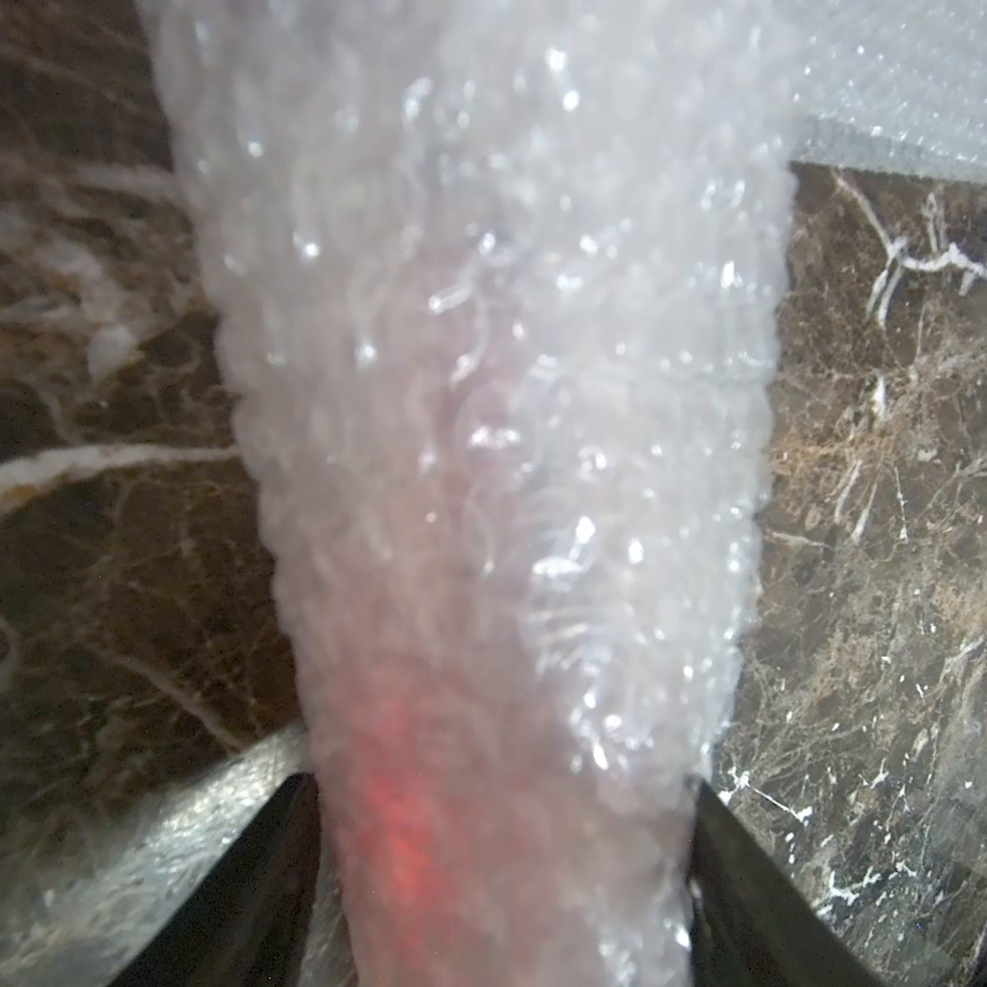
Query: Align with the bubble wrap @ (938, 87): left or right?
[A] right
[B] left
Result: A
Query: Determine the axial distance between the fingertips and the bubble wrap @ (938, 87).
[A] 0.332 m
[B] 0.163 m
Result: B
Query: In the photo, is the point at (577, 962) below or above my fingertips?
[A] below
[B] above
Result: A
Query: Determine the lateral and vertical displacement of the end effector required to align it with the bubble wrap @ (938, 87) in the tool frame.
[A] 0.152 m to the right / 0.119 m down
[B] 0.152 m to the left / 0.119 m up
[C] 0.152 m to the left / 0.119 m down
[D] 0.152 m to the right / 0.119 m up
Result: D
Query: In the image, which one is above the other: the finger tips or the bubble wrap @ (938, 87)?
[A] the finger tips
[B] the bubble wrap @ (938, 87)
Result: B
